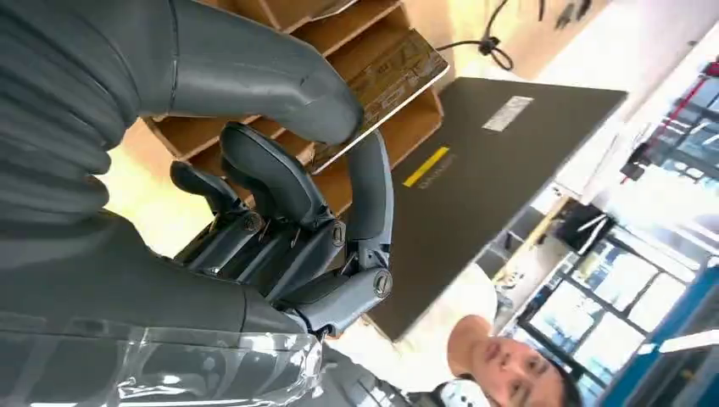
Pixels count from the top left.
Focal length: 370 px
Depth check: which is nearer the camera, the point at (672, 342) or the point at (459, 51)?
the point at (459, 51)

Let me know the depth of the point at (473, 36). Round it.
about 54 centimeters

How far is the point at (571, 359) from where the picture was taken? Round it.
about 445 centimeters

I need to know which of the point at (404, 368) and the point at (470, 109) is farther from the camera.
the point at (404, 368)

